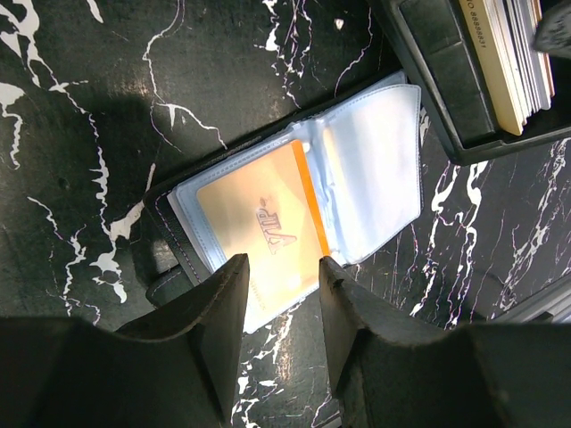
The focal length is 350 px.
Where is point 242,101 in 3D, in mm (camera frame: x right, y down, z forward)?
(-19, -50, 150)

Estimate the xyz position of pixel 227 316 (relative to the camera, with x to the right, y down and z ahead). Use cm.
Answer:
(-1.7, 2.8, 9.7)

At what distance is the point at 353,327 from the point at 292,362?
6.96 inches

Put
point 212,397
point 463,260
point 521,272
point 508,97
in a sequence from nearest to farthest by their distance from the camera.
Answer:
point 212,397, point 508,97, point 463,260, point 521,272

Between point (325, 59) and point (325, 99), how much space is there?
0.060 ft

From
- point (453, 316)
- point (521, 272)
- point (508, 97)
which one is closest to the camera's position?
point (508, 97)

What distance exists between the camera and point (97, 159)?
0.425 feet

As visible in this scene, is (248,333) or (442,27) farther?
(248,333)

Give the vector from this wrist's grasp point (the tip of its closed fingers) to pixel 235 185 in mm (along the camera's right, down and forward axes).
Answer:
(-21, -33, 2)

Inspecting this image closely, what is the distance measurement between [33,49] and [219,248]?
0.318ft

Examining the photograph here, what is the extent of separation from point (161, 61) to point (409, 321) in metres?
0.121

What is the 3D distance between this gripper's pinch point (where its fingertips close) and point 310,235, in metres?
0.039

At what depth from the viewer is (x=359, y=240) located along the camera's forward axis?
7.72 inches

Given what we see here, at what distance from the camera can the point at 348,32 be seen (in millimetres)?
165

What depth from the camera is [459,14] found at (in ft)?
0.465

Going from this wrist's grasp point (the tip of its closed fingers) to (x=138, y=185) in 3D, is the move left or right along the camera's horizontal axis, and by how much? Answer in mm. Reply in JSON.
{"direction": "left", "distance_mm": 58}

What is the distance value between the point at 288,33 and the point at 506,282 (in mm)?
368

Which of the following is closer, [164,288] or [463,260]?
[164,288]

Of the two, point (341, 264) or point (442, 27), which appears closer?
point (442, 27)

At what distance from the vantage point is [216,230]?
154mm

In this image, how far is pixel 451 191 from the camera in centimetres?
25.9

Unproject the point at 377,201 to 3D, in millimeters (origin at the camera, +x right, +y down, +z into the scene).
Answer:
(51, -9, 194)

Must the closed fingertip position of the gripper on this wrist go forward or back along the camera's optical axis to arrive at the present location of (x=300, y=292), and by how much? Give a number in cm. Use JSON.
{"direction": "forward", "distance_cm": 4.5}

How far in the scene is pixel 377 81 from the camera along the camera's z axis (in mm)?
178

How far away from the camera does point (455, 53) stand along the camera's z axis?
0.152 metres

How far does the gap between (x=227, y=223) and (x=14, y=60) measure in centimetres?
9.2

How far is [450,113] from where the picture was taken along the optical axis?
0.563 feet
